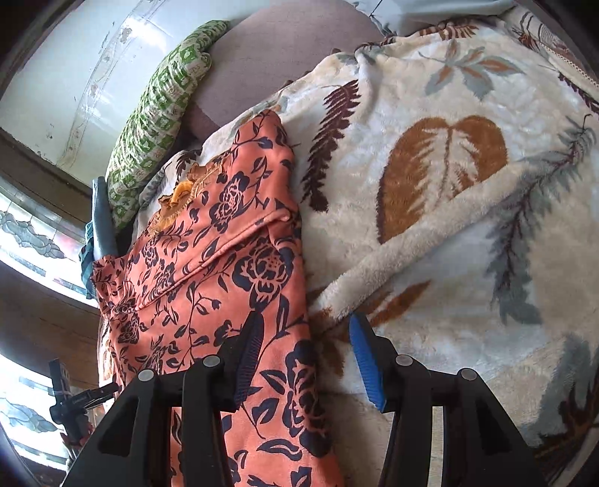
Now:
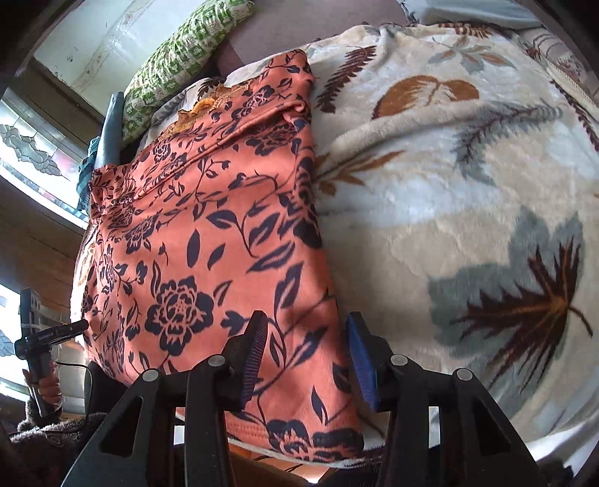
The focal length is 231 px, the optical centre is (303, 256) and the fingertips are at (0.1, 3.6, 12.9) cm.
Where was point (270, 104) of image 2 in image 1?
[248, 216]
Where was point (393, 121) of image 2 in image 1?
[409, 246]
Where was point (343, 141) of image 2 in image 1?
[346, 289]
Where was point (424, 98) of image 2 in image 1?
[438, 163]
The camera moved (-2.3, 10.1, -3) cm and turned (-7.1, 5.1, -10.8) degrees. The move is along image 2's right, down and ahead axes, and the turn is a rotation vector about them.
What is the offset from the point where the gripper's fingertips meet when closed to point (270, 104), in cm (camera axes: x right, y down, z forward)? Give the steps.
Match in image 1: (248, 216)
Lens distortion: too large to triangulate
Depth by eye ≈ 22.6 cm
Right of the camera ≈ -3.8 cm
Down from the camera ≈ -17.7 cm
From the fingertips = (right, down, depth) − fingertips = (-3.8, -17.7, 22.6) − (0.1, 3.6, 12.9) = (-3.9, -21.3, 9.7) cm
Between the fingers? no
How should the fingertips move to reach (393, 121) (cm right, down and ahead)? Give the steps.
Match in image 1: (409, 246)
Lens distortion: too large to triangulate
Depth by eye ≈ 16.1 cm
Right of the camera ≈ 7.6 cm
Down from the camera ≈ -11.4 cm
From the fingertips = (right, down, depth) − fingertips = (7.6, -11.4, 16.1) − (0.1, 3.6, 12.9) = (7.5, -15.0, 3.2) cm
Between the fingers? no
